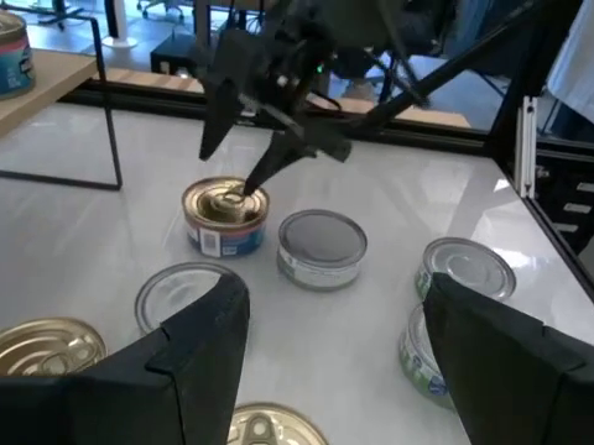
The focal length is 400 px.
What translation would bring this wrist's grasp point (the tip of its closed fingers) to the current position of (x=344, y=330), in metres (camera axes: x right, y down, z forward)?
(0.030, 0.073, 0.233)

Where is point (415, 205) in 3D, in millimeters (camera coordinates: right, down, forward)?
(151, -21, 513)

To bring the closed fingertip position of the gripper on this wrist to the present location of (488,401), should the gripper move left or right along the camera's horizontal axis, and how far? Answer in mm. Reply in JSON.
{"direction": "right", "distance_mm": 26}

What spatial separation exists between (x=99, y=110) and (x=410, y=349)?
577 mm

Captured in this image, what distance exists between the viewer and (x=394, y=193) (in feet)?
1.746

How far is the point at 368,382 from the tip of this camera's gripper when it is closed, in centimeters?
22.6

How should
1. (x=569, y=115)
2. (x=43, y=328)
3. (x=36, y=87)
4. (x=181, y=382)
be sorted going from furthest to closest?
1. (x=569, y=115)
2. (x=36, y=87)
3. (x=43, y=328)
4. (x=181, y=382)

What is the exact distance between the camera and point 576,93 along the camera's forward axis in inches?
106.62

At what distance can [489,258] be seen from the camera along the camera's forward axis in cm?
38.4

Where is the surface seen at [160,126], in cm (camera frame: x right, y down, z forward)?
(-20.6, -14.4, 60.4)

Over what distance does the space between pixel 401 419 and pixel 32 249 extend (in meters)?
0.358

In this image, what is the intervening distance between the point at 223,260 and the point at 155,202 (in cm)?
12.5

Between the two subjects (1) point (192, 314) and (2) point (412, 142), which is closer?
(1) point (192, 314)

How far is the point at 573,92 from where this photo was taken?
273.5 cm

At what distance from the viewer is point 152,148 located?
1.807 ft

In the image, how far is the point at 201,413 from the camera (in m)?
0.070

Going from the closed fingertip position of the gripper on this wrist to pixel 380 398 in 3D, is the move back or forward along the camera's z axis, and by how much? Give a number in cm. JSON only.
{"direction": "forward", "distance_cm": 18.7}

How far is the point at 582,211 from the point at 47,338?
791mm

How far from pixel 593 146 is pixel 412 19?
1658 mm

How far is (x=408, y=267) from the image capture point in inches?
16.42

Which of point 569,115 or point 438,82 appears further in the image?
point 569,115

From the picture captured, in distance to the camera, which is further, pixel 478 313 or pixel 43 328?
pixel 43 328

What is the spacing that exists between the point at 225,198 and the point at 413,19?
206.2 centimetres

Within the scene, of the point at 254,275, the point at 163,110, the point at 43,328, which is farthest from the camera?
the point at 163,110

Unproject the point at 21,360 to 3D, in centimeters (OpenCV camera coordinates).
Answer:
(-16.9, 8.4, 24.2)

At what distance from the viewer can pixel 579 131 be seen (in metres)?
2.674

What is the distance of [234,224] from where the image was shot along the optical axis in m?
0.374
